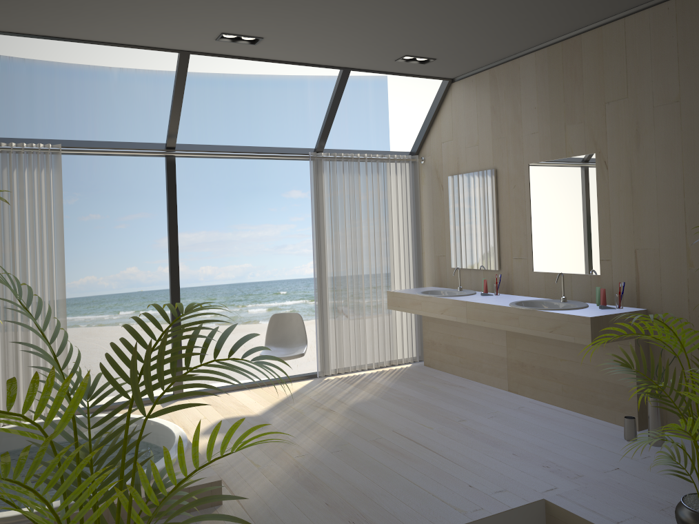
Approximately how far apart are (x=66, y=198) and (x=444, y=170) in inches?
437

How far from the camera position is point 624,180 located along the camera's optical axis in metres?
4.09

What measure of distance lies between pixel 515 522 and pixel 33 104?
555 inches

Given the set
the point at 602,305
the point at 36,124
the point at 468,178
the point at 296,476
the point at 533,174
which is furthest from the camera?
the point at 36,124

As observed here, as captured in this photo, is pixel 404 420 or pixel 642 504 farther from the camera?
pixel 404 420

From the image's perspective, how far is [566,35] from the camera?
4.42 m

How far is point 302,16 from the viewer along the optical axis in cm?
385

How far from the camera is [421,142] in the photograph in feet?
20.0

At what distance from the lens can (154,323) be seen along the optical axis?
1.71m

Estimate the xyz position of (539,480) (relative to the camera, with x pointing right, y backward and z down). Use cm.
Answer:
(101, -331, 115)

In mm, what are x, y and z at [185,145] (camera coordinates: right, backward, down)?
(-1405, -5187, -996)

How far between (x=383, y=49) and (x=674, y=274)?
2.60 metres

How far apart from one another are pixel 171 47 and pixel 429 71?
7.32ft

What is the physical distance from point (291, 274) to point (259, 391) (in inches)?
420

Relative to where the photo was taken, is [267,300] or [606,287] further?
[267,300]

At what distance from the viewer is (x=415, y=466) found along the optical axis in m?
3.56

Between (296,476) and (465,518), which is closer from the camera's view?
(465,518)

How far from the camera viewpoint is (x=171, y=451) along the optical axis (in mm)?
3486

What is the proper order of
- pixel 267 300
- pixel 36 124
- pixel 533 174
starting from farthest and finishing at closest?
pixel 267 300 > pixel 36 124 > pixel 533 174

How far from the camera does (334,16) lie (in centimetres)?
388

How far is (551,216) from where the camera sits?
469 cm

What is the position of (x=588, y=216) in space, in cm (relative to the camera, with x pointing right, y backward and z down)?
(172, -439, -33)

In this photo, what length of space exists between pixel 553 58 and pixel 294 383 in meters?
3.51
